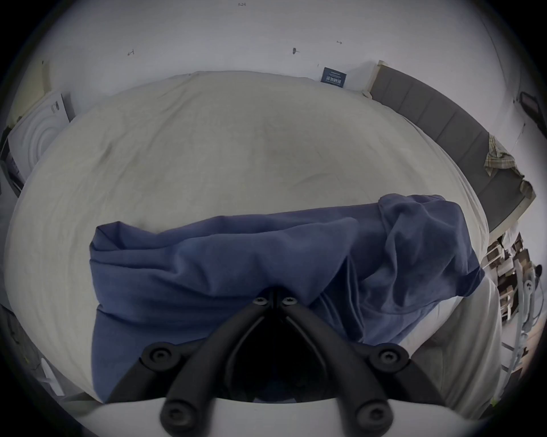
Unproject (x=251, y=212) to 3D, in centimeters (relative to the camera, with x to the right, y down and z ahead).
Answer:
(-2.2, -0.7, 15.6)

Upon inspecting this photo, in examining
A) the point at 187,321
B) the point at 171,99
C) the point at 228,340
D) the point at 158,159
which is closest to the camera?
the point at 228,340

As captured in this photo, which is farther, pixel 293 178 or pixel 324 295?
pixel 293 178

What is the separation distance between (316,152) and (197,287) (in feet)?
0.768

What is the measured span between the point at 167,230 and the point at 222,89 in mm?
443

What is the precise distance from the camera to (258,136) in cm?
22.8

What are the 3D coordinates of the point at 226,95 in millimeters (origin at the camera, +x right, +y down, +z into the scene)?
(-119, -307, 316)

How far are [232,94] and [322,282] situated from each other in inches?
17.56

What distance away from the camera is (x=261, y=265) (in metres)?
0.100

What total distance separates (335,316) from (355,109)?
2.013ft

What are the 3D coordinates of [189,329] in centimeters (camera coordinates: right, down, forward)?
(-6.0, 8.0, 8.8)

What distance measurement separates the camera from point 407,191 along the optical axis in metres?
0.235

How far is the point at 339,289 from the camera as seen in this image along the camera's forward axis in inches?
4.50

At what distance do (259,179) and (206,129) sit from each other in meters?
0.140

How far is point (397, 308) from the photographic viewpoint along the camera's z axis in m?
0.101

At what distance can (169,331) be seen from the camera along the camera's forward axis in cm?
8.3

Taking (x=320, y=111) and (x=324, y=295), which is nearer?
(x=324, y=295)

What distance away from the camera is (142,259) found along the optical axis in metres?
0.097

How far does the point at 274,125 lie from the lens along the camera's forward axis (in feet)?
0.838

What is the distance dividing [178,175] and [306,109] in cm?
32.7

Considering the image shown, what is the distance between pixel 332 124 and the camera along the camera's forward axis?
1.000 feet

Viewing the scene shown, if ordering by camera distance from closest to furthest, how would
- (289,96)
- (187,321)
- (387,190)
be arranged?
(187,321) < (387,190) < (289,96)

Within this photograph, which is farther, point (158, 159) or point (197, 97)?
point (197, 97)
